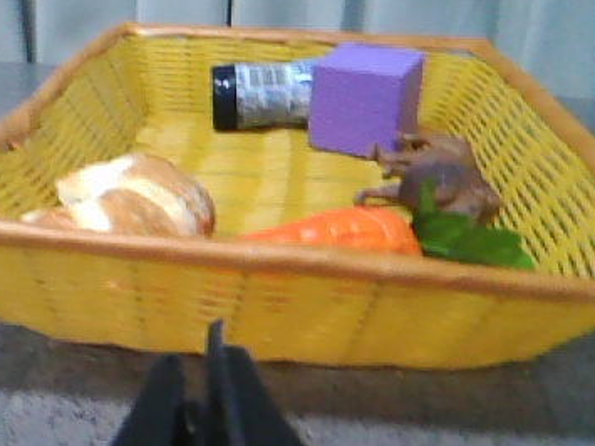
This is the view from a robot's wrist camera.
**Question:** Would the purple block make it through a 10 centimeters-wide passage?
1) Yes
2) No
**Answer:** 1

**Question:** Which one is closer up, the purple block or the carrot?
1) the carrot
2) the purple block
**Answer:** 1

